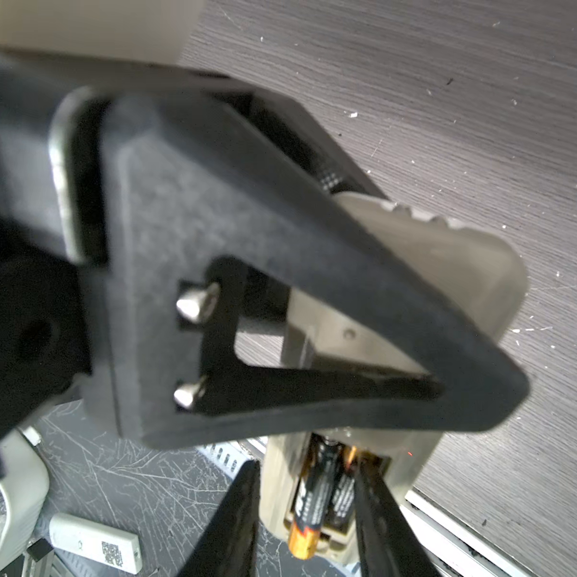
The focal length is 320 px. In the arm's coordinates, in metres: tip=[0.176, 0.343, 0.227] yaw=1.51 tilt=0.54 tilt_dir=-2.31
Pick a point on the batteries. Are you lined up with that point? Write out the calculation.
Batteries: at (319, 494)
Going straight down, the gripper lands at: (314, 465)
Gap right in the image ≈ 0.002 m
Gap up in the image ≈ -0.009 m
Image right, in the arm's axes = (cos(yaw), sin(yaw)) = (cos(1.51), sin(1.51)) = (0.061, 0.998)
Image up, in the arm's axes = (-sin(yaw), cos(yaw)) = (-0.998, 0.061)
Move = gap right × image right + gap up × image up = 0.002 × (0.061, 0.998) + (-0.009) × (-0.998, 0.061) = (0.009, 0.001) m
Target = tip + move = (0.176, 0.343) + (0.009, 0.001) = (0.185, 0.344) m
Length of the move = √(0.009² + 0.001²) = 0.009 m
Lined up (within 0.02 m)? 0.009 < 0.02, so yes
